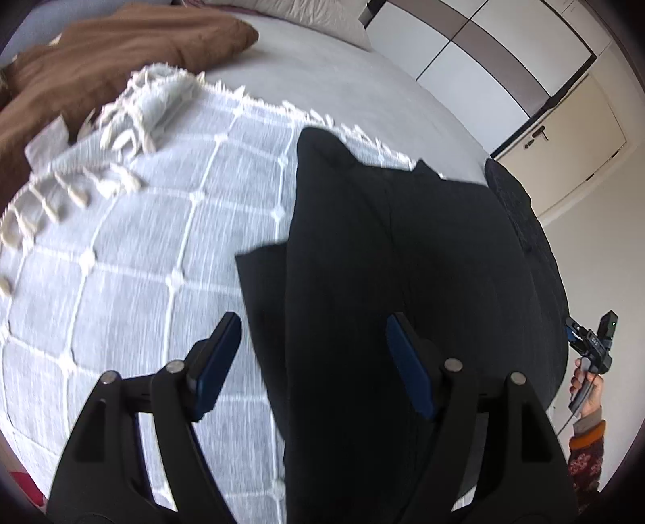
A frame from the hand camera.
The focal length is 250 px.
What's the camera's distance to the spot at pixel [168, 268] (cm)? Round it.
14 centimeters.
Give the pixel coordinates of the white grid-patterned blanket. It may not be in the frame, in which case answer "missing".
[141, 242]
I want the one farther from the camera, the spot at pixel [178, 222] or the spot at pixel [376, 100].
The spot at pixel [376, 100].
